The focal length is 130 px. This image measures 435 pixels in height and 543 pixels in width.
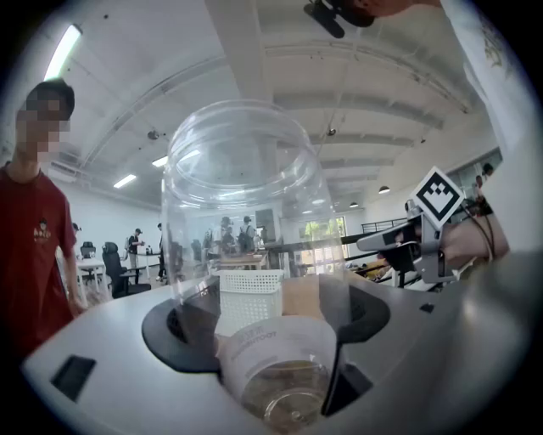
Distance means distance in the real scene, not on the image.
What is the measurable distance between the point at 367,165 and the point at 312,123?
3.544 meters

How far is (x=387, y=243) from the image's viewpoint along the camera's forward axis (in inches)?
6.39

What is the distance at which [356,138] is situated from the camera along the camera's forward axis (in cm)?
332.6

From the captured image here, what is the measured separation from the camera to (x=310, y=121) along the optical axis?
271.5 cm

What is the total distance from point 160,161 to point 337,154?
5327 mm

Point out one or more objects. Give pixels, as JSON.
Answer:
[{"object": "cup", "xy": [246, 212]}]

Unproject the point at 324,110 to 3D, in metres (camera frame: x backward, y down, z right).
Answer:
(-2.324, -2.415, 1.238)

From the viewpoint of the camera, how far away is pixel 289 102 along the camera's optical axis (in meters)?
2.103

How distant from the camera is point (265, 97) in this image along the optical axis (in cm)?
193.2

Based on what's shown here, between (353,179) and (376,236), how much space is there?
664.7 cm

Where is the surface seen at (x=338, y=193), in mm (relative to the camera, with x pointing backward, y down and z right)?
(-6065, -1119, 3505)

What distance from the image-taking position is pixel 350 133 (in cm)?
317.6

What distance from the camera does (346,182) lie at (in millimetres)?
5465

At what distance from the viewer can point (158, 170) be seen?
131.27 inches

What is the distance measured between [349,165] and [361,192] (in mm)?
2253
